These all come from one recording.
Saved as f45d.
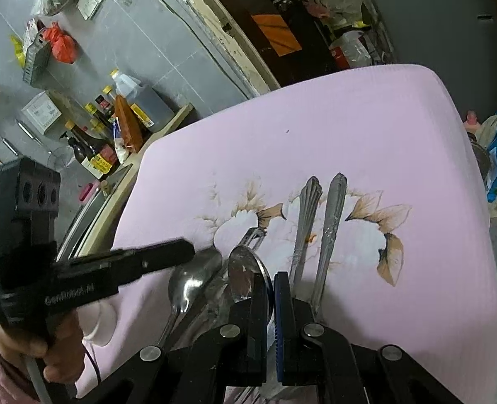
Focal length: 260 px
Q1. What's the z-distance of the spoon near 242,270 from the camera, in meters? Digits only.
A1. 0.130

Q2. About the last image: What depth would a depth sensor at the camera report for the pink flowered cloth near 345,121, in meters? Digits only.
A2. 0.224

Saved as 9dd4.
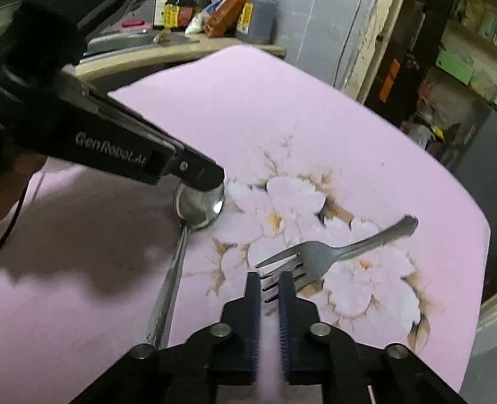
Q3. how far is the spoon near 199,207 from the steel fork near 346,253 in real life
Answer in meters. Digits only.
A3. 0.120

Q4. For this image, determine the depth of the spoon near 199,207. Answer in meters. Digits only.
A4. 0.194

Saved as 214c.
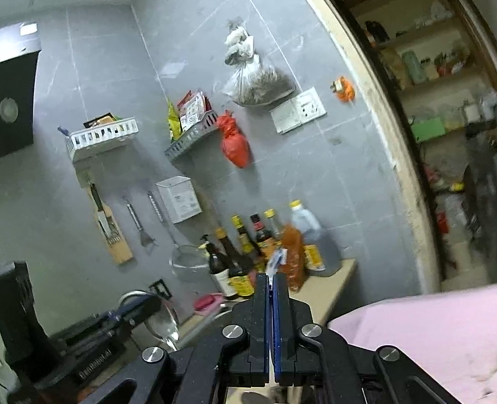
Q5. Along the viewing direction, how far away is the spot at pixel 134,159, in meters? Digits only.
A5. 0.901

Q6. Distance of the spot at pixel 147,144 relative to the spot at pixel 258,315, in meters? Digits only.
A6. 0.997

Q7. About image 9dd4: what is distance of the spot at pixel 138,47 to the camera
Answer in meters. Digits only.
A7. 0.499

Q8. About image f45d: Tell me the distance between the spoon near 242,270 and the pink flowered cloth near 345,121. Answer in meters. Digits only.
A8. 0.175

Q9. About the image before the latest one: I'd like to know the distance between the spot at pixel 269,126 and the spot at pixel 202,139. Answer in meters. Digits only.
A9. 0.086

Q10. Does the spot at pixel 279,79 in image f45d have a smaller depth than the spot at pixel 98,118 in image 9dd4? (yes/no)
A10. No

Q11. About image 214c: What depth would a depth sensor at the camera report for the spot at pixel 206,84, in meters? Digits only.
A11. 0.894

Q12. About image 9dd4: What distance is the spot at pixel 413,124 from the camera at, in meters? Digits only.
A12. 1.233

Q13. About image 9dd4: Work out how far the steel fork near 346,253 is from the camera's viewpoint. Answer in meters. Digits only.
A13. 0.186

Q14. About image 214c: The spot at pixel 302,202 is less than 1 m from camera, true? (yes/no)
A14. Yes

